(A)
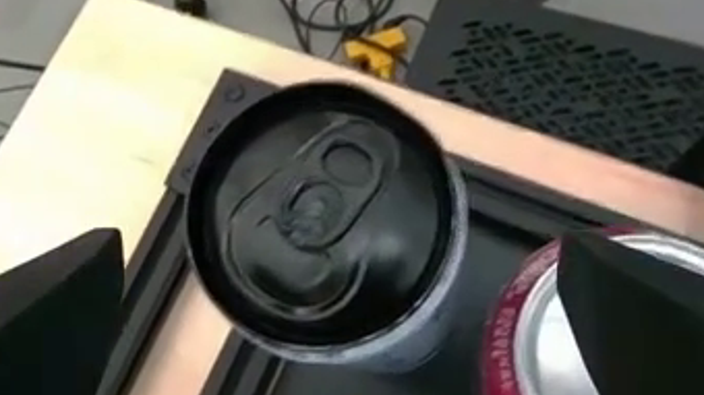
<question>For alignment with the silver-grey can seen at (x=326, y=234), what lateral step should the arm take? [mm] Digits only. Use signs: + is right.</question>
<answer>-1</answer>
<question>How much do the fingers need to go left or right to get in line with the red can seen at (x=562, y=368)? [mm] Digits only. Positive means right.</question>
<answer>+56</answer>
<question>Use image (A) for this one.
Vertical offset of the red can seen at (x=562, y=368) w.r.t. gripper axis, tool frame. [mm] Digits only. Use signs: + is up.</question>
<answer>-48</answer>
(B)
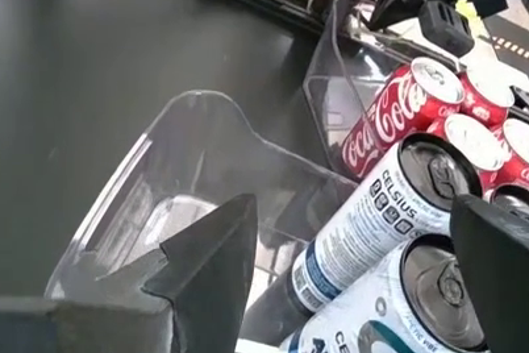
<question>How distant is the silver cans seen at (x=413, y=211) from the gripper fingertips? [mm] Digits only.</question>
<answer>123</answer>
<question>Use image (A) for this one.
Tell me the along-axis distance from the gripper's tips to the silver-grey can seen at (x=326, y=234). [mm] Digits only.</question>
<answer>31</answer>
